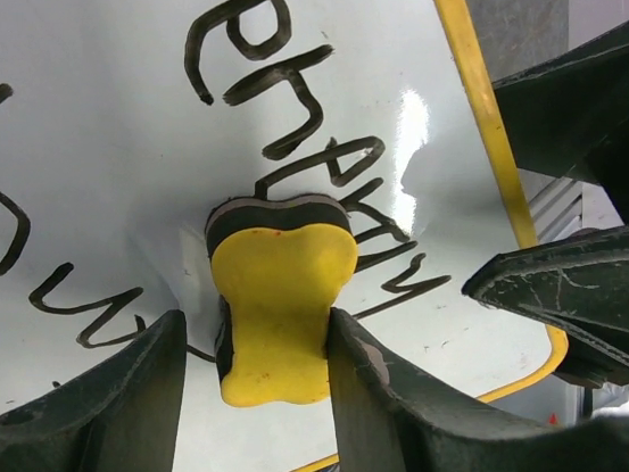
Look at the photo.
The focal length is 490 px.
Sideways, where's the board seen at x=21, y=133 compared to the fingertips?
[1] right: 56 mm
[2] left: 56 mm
[2] left: 56 mm

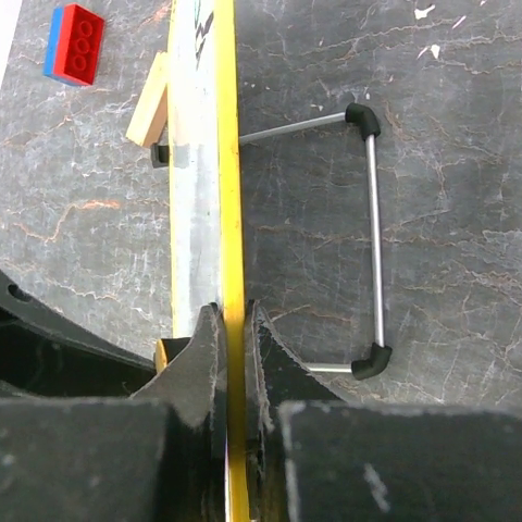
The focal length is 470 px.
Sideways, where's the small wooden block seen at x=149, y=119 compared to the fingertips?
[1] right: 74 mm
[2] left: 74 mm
[2] left: 74 mm

